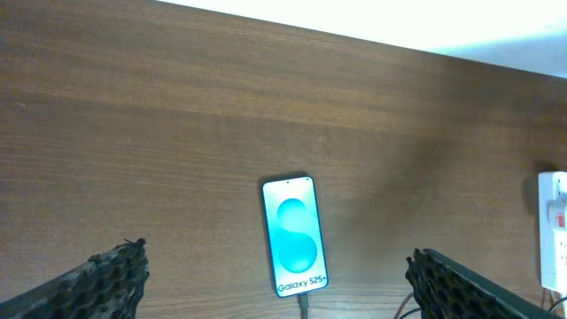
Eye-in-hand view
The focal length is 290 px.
How far does the camera sit from the phone near [288, 194]? No need to be exact.
40 centimetres

Verify: width of the phone near [288, 194] > 4.7 centimetres? Return a boolean.
true

From end to end, how long is the phone near [288, 194]? No need to be exact.
15 centimetres

